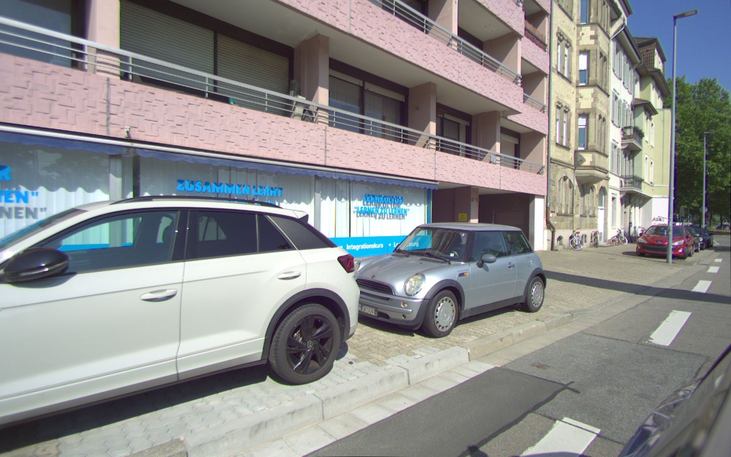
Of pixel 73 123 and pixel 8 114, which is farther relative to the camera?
pixel 73 123

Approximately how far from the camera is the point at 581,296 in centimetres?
807

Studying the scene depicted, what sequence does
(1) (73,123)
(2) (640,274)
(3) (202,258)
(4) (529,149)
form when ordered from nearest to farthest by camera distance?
(3) (202,258) < (1) (73,123) < (2) (640,274) < (4) (529,149)

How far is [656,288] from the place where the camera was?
9.33 m

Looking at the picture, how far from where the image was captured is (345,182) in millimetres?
9716

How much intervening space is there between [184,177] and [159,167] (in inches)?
17.7

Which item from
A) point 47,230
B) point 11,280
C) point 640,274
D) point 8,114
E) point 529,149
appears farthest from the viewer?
point 529,149

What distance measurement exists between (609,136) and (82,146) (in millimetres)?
24888

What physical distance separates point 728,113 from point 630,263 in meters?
52.2

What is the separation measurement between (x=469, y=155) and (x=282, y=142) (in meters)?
9.72

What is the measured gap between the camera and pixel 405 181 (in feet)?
35.2

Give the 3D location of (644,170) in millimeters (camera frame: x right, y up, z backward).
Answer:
(23037, 4220, -30641)

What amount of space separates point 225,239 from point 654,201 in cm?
4292

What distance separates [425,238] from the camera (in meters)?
5.65

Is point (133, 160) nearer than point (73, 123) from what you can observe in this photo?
No

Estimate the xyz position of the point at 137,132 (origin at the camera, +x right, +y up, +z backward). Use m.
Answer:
(-3.72, 1.47, -6.30)

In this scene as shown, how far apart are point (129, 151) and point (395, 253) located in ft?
14.9

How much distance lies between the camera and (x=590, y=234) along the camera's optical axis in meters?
22.4

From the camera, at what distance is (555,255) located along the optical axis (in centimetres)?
1549

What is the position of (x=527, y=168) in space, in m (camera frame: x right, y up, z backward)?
(8.18, 2.64, -18.50)

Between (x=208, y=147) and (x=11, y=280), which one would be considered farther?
(x=208, y=147)

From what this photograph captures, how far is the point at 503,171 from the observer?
48.9 feet

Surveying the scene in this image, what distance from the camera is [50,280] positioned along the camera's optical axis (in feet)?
7.20
